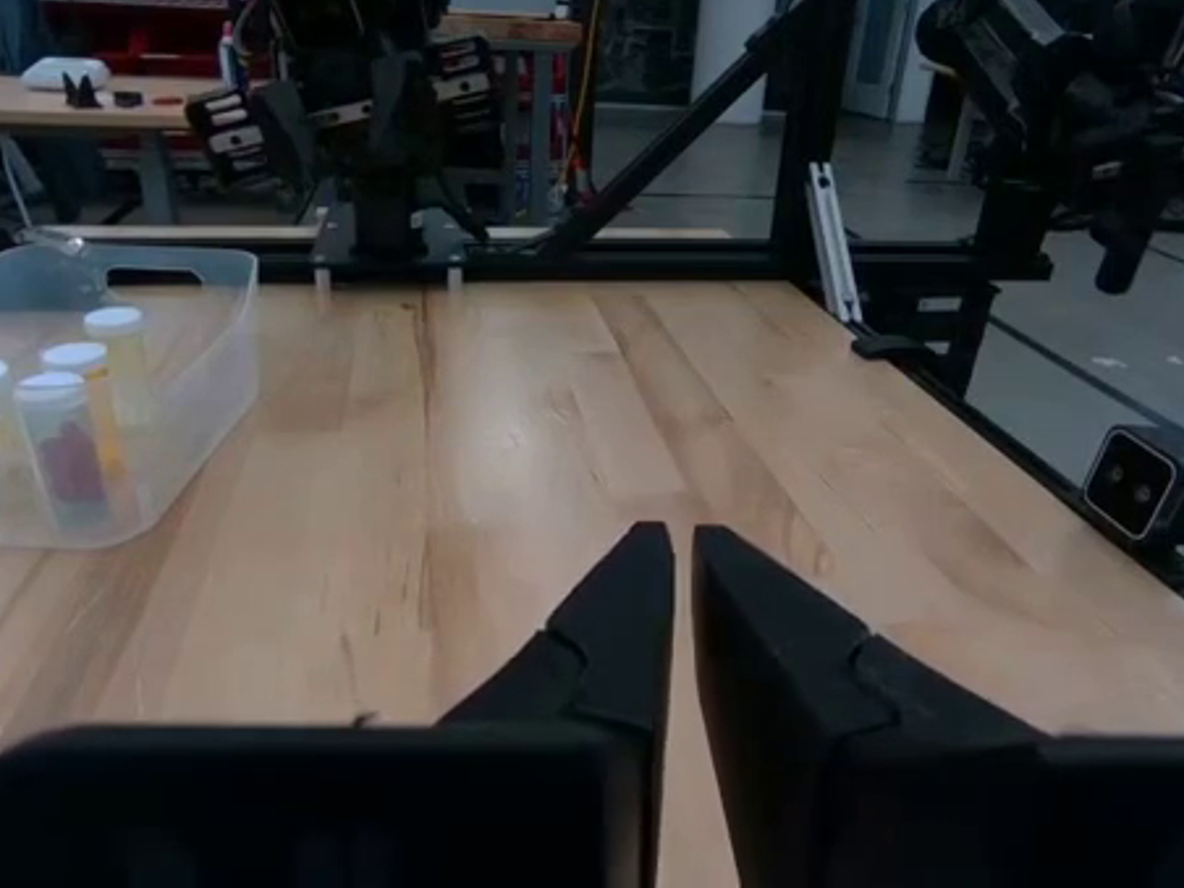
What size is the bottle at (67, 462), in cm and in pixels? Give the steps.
Actual size ≈ 7.0 cm
Opposite edges: (45, 372), (84, 530)
Size in the image = sqrt((84 - 45)^2 + (530 - 372)^2) = 163 px
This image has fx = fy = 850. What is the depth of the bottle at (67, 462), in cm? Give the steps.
Distance from the camera = focal length * actual size / size in the image = 850 * 7.0 / 163 = 36.5 cm
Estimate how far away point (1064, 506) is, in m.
0.452
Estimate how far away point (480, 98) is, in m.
0.531
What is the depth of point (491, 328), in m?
0.637
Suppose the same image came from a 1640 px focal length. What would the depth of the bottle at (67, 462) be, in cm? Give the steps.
Distance from the camera = focal length * actual size / size in the image = 1640 * 7.0 / 163 = 70.4 cm
